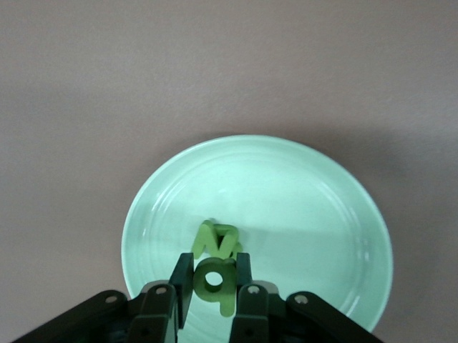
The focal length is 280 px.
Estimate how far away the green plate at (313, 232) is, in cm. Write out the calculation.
Real size ≈ 18.4 cm
Opposite edges: (131, 206), (390, 243)
Size in pixels = √((390 − 131)² + (243 − 206)²) = 262 px
Distance from the camera = focal length × real size / size in pixels = 280 × 18.4 / 262 = 19.7 cm
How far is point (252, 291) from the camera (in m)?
0.12
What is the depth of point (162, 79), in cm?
21.2
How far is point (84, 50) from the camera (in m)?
0.21
